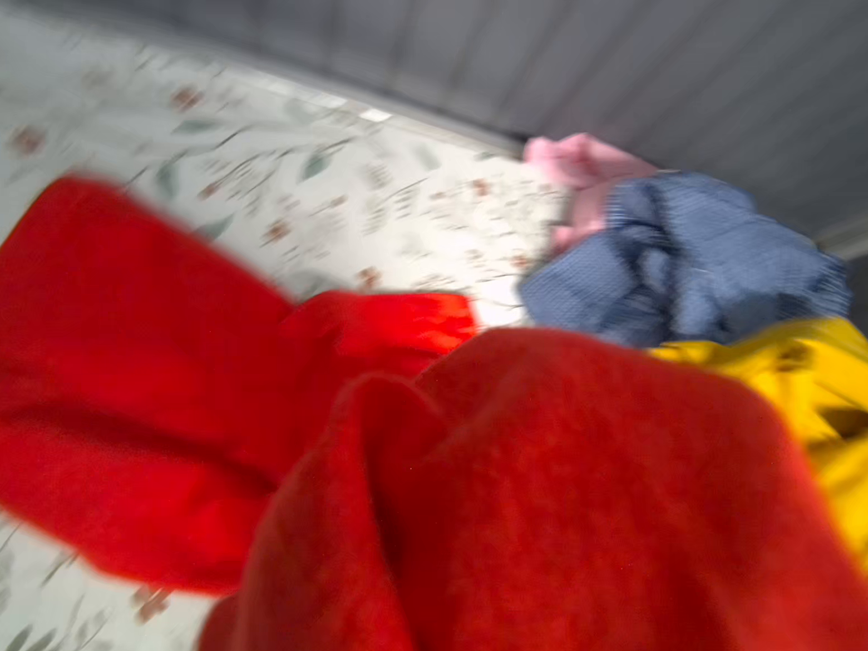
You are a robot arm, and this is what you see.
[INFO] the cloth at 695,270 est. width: 13.6 cm.
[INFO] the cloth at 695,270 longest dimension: 24.3 cm.
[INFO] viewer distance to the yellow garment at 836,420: 26.0 cm.
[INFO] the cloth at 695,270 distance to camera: 29.5 cm.
